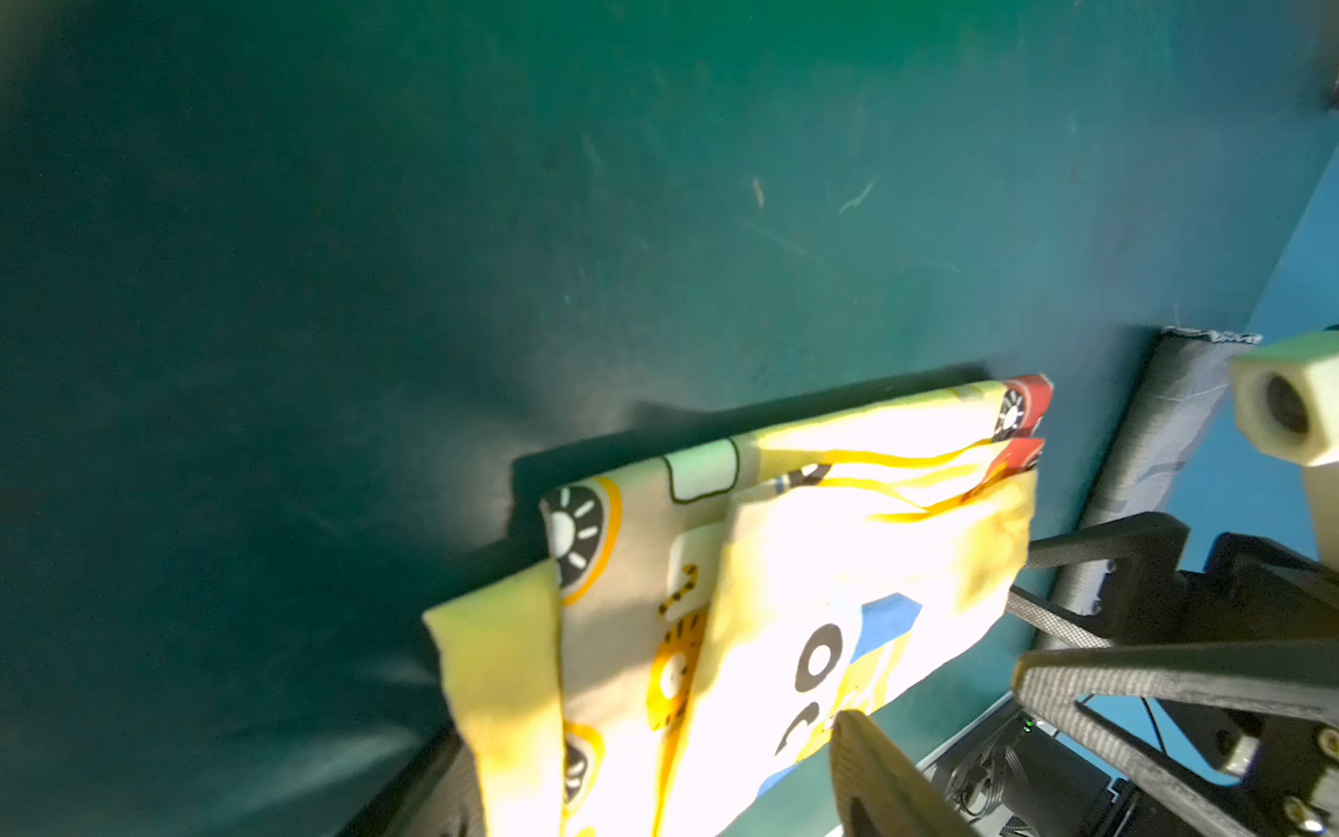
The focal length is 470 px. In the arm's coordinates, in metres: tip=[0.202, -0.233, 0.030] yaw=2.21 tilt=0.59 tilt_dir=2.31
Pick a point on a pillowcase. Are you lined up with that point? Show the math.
Pillowcase: at (761, 580)
Going straight down, the gripper lands at: (646, 670)
Error right in the image ≈ 0.028 m
Error up in the image ≈ 0.011 m
Image right, in the arm's axes = (cos(yaw), sin(yaw)) = (cos(2.21), sin(2.21)) = (-0.597, 0.803)
Image up, in the arm's axes = (-sin(yaw), cos(yaw)) = (-0.803, -0.597)
Move = error right × image right + error up × image up = 0.028 × (-0.597, 0.803) + 0.011 × (-0.803, -0.597) = (-0.026, 0.016) m
Target = tip + move = (0.202, -0.233) + (-0.026, 0.016) = (0.176, -0.217) m
Distance to move = √((-0.026)² + 0.016²) = 0.031 m
Lined up (within 0.02 m)? 0.031 ≥ 0.02, so no
